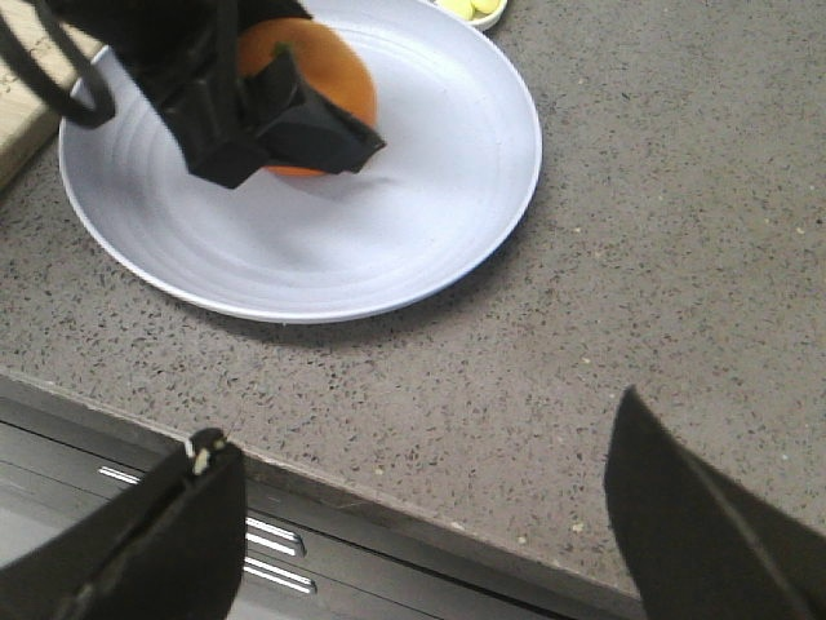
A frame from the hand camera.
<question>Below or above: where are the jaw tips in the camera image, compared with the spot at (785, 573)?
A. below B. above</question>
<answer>B</answer>
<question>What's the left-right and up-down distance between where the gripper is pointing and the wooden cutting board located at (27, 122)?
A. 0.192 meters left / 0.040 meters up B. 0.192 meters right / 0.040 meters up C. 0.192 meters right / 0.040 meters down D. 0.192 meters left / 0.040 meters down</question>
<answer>A</answer>
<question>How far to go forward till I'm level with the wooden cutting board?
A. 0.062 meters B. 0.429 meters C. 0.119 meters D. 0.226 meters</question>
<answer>D</answer>
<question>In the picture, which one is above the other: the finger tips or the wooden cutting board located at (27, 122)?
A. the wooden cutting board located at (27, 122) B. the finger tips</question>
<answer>A</answer>
